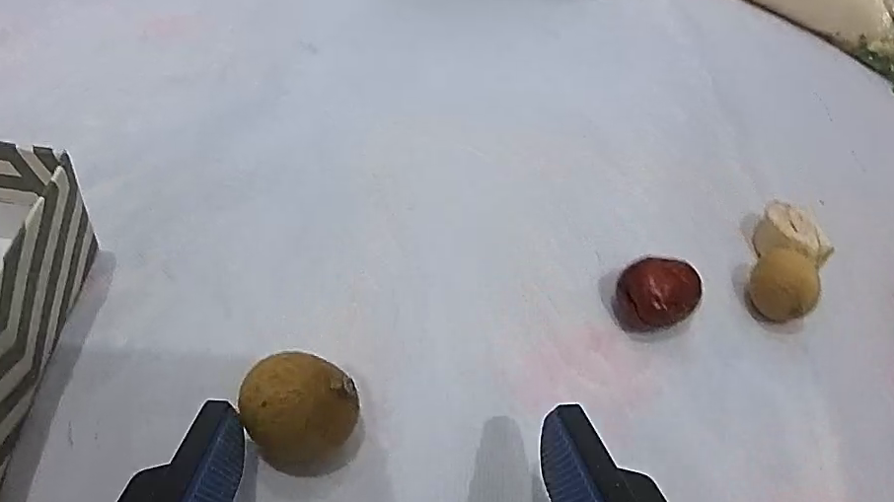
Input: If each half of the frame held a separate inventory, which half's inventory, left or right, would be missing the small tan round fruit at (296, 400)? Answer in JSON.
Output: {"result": "right"}
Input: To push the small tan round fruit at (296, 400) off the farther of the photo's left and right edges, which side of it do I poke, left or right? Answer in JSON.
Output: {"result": "left"}
